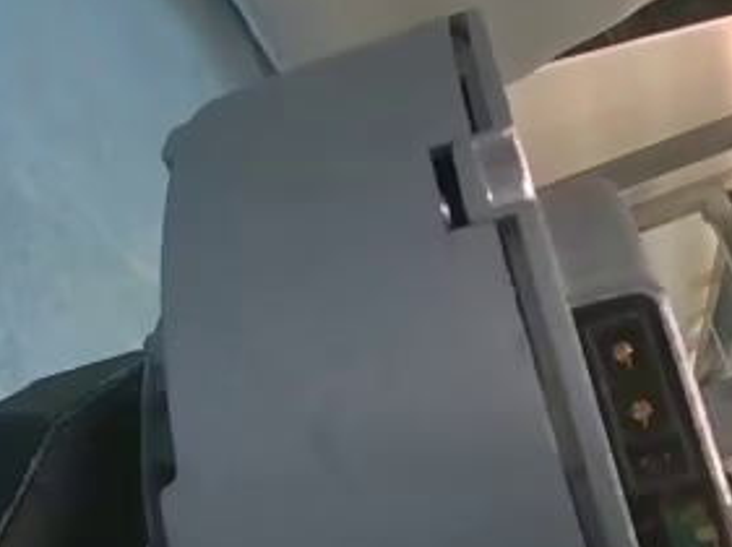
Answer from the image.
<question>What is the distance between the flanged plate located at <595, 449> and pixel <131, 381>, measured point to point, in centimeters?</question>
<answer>around 4.6 cm</answer>
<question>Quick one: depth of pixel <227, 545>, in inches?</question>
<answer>around 2.8 in</answer>
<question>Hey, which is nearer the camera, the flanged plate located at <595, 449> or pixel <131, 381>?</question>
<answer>the flanged plate located at <595, 449></answer>
